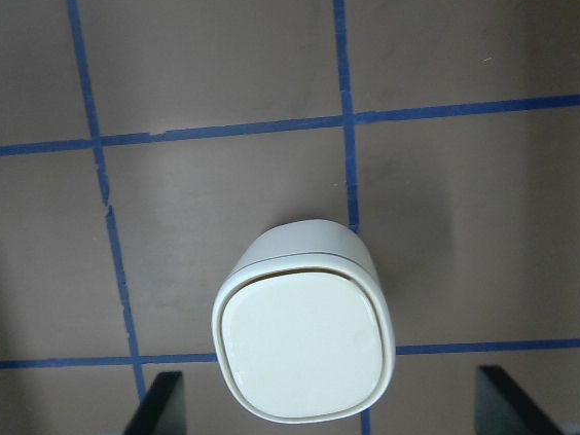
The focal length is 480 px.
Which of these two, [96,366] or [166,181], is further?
[96,366]

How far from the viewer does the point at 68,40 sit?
43.1cm

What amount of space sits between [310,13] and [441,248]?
24.8 centimetres

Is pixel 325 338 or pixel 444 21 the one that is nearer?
pixel 325 338

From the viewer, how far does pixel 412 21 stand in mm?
403

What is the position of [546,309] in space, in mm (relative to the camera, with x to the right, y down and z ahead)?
(251, 90, 464)

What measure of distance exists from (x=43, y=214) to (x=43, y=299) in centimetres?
9.6

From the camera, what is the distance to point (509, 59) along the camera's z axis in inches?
15.93

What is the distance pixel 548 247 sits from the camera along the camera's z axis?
447 millimetres

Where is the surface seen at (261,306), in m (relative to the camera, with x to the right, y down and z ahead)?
(-0.020, 0.063, 0.339)

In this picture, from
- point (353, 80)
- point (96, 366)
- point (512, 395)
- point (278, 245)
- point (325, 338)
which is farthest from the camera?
point (96, 366)

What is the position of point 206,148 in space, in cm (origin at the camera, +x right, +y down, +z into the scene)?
(-8.0, -6.5, 45.0)

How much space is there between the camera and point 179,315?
0.503m

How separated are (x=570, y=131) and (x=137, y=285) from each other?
441mm

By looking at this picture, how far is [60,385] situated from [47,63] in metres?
0.349

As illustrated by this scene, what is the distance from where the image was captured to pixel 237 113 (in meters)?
0.439

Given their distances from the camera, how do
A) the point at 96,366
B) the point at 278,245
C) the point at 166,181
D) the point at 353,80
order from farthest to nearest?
1. the point at 96,366
2. the point at 166,181
3. the point at 353,80
4. the point at 278,245

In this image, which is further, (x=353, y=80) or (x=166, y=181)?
(x=166, y=181)

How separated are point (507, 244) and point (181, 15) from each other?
0.367 m

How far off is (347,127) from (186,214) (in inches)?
7.00

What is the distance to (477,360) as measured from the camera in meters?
0.486

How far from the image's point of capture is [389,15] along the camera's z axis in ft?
1.323

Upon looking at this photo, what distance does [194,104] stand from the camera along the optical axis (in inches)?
17.30
